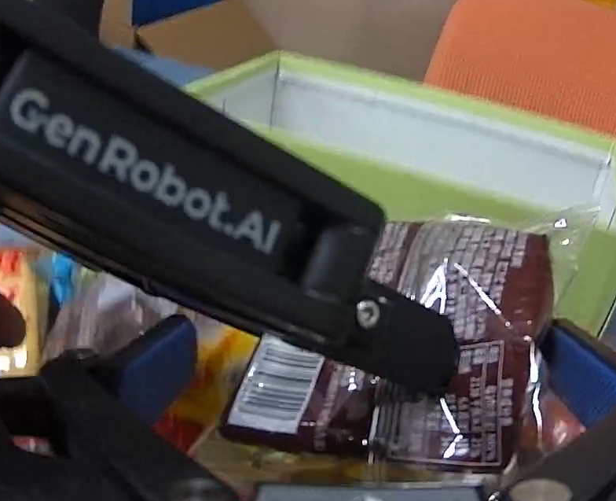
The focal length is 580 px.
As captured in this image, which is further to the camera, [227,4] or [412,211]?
[227,4]

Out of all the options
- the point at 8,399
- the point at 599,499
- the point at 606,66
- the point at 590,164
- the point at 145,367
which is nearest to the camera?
the point at 599,499

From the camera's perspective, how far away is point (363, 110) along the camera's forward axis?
44.6cm

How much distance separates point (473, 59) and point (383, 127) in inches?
16.50

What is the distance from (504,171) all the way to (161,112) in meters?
0.399

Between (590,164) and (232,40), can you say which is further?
(232,40)

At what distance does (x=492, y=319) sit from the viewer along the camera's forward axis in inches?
5.27

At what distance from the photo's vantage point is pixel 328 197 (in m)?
0.063

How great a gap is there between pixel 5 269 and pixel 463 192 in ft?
0.722

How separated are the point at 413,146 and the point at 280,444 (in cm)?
34.0

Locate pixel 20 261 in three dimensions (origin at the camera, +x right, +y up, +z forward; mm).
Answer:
(-133, -8, 248)

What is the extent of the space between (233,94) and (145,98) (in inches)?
14.42

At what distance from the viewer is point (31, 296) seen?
0.782 feet

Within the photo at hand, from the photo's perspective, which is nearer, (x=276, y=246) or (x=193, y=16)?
(x=276, y=246)

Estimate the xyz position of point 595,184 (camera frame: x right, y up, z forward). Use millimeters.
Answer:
(211, 45, 392)

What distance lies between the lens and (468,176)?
1.421 feet

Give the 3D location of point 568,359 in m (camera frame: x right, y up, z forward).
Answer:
(0.056, -0.025, 0.117)

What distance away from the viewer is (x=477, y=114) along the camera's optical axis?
16.11 inches

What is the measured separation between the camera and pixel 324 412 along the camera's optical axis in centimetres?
14.0

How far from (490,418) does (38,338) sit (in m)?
0.187

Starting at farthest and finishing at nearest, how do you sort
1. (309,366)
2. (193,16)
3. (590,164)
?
(193,16) → (590,164) → (309,366)

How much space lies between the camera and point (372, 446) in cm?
13.3

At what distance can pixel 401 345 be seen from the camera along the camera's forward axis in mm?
112
